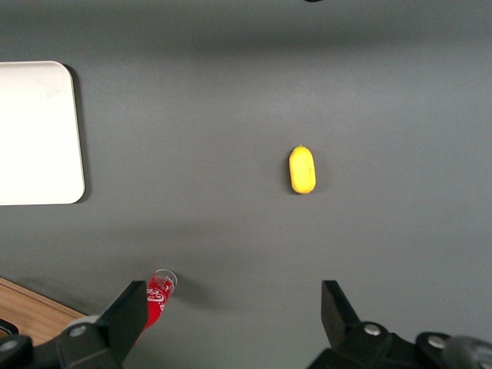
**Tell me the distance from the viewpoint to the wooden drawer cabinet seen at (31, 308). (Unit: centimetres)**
Roughly 58 centimetres from the viewpoint.

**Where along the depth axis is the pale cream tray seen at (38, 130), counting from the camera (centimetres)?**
Looks like 56 centimetres.

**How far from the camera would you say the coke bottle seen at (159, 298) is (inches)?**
21 inches or so.

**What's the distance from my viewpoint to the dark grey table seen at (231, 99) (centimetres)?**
Somewhere near 56 centimetres.

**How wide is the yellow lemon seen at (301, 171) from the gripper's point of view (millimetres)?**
Best guess: 45 millimetres.

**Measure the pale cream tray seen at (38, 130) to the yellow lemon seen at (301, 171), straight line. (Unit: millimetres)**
About 506 millimetres apart.

